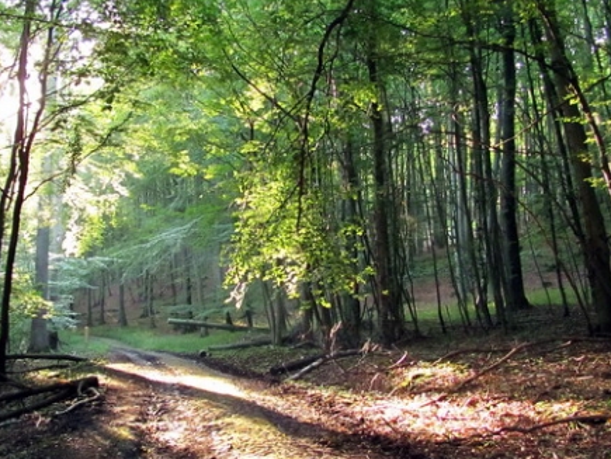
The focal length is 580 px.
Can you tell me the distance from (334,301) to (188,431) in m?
7.85

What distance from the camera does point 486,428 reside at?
629 cm

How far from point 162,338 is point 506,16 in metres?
22.2

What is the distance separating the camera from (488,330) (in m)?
12.7

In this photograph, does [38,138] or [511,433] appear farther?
[38,138]

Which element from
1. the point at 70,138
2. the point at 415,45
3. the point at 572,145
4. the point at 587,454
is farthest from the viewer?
the point at 70,138

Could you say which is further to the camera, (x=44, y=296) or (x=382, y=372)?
(x=44, y=296)

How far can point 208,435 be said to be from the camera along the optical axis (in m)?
7.13

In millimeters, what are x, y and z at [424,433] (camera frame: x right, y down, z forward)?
(1360, 2327, 6567)

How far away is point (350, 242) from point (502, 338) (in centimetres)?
396

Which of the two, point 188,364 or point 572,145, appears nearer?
point 572,145

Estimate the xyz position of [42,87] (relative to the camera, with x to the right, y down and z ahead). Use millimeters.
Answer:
(-5275, -2843, 11515)

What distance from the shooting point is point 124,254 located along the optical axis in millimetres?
22920

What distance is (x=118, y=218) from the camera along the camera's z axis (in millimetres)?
19734

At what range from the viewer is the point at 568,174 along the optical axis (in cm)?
1041

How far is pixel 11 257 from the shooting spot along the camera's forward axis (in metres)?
10.8

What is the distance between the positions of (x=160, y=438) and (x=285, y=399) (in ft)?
9.23

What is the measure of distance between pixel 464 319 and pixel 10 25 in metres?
12.1

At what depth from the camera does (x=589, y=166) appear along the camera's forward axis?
1061 centimetres

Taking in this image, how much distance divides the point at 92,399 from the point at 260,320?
20266 millimetres

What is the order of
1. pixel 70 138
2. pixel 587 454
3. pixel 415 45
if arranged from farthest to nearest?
1. pixel 70 138
2. pixel 415 45
3. pixel 587 454

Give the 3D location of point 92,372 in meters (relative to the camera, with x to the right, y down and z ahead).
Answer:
(-5.01, 3.36, 13.22)

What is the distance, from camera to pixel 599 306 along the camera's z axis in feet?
33.6
